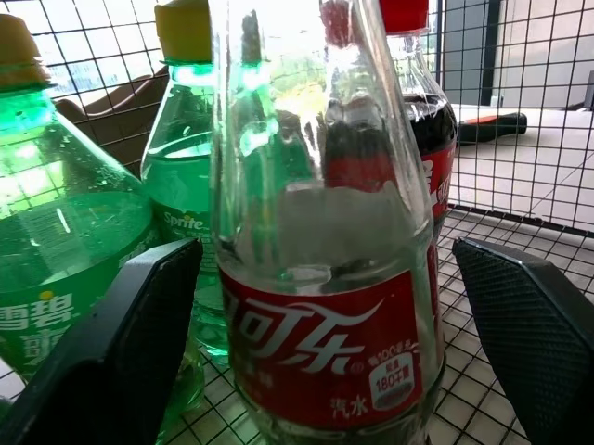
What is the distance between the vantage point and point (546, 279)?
0.07 meters

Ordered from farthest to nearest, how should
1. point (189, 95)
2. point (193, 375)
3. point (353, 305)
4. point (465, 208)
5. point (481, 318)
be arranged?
point (465, 208), point (193, 375), point (189, 95), point (481, 318), point (353, 305)

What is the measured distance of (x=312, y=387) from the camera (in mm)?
72

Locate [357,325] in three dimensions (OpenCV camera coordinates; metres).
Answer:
(0.011, 0.019, 0.069)

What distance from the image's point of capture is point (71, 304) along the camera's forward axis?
0.10m

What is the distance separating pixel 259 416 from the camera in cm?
8.2

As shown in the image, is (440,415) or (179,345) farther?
(440,415)

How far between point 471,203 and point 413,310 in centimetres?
27.3

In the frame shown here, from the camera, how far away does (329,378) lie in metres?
0.07

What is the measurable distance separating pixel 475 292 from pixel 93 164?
4.53 inches

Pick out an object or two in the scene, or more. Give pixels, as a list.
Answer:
- glass bottle (326, 277)

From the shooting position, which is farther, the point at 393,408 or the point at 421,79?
the point at 421,79

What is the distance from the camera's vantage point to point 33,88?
0.332 feet

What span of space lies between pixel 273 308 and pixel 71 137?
0.292ft

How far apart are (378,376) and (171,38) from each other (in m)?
0.11

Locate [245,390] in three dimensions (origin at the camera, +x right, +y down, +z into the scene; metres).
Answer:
(-0.011, 0.037, 0.081)

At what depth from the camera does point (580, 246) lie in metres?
0.24

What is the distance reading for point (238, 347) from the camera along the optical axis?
78 millimetres
